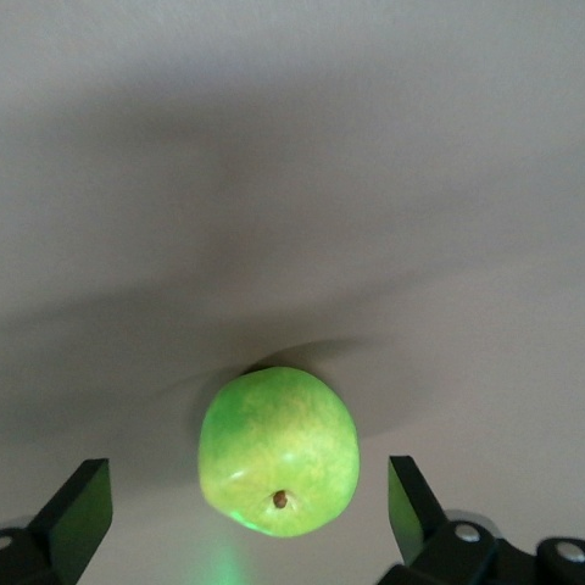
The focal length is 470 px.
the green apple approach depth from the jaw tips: 5 cm
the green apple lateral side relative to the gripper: right
